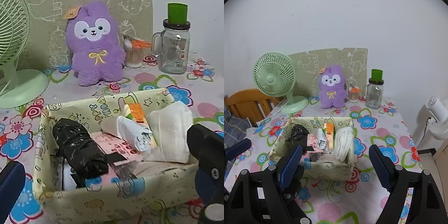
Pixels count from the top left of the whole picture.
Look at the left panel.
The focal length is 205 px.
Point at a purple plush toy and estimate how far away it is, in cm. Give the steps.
Pixel: (95, 45)
Edge pixels: (69, 50), (118, 38)
Size in pixels = sqrt((118 - 69)^2 + (50 - 38)^2) = 50 px
Real size ≈ 12.8 cm
Distance = focal length * real size / size in pixels = 205 * 12.8 / 50 = 52.5 cm
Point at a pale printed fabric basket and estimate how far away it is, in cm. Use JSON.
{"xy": [106, 205], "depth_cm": 19.7}
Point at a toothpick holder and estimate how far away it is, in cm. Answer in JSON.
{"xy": [135, 55], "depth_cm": 55.7}
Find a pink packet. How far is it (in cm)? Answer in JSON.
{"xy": [123, 146], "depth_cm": 26.1}
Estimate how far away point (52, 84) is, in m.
0.548
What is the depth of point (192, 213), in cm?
24.2
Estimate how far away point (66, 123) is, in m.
0.289
